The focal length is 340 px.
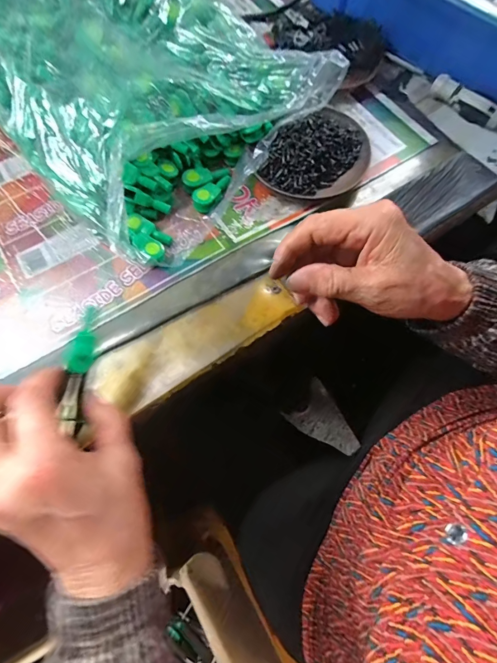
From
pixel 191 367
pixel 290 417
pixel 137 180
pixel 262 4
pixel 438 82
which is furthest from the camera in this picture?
pixel 290 417

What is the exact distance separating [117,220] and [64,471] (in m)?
0.196

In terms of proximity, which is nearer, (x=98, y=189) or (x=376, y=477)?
(x=98, y=189)

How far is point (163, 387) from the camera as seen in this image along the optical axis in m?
0.259

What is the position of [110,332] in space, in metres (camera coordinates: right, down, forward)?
(-0.114, 0.002, 0.278)

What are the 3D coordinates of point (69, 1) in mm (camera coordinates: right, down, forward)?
(-166, -303, 324)

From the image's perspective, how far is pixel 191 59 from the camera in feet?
1.076

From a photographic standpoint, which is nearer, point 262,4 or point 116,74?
point 116,74

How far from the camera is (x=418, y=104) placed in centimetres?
38.5

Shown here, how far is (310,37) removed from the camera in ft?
1.318

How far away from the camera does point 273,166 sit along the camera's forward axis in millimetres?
322

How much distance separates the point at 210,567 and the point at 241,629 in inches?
2.78

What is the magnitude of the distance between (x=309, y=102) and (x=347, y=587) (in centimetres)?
44.7

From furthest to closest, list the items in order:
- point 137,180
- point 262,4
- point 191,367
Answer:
point 262,4 → point 137,180 → point 191,367

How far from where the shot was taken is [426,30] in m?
0.369

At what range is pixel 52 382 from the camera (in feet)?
0.625

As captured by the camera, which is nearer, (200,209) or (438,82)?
(200,209)

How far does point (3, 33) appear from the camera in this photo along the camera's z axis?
1.008ft

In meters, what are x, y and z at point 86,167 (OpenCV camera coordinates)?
(-0.132, -0.132, 0.281)

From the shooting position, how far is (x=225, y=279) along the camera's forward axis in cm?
29.3

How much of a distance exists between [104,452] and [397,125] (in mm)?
411

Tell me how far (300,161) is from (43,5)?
0.907 feet

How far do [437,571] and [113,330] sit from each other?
27.9 cm
